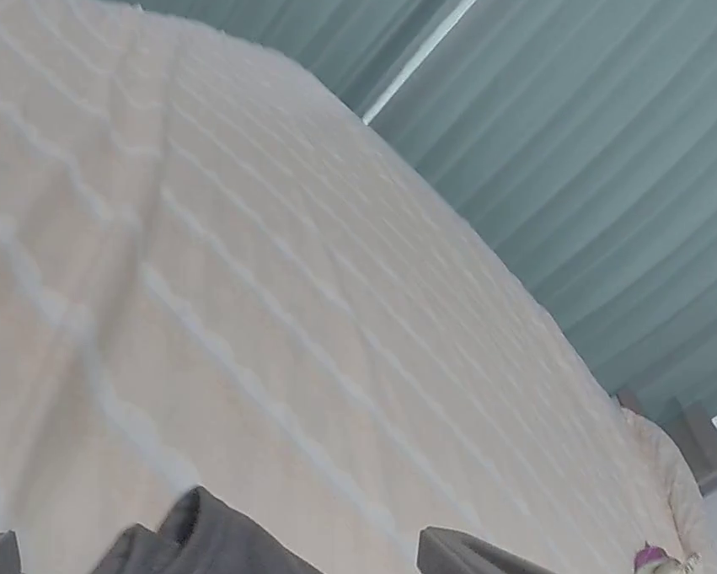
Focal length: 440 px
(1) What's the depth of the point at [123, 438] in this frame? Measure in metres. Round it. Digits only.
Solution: 0.16
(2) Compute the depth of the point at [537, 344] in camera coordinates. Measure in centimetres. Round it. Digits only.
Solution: 93
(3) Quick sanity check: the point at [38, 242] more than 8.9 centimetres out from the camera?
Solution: yes
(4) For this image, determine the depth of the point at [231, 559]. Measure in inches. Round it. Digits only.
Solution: 6
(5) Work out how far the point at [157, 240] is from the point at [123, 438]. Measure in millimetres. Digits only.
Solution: 145
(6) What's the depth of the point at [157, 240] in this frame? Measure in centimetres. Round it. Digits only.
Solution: 26
